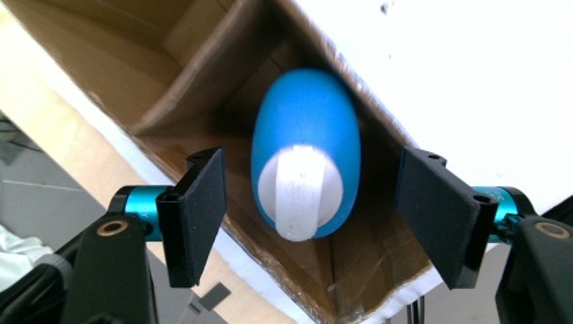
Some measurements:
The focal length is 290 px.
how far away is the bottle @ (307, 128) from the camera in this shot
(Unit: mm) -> 124
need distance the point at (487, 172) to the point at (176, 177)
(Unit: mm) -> 292
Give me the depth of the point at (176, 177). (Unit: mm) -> 144
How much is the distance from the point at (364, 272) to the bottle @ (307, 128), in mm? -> 110
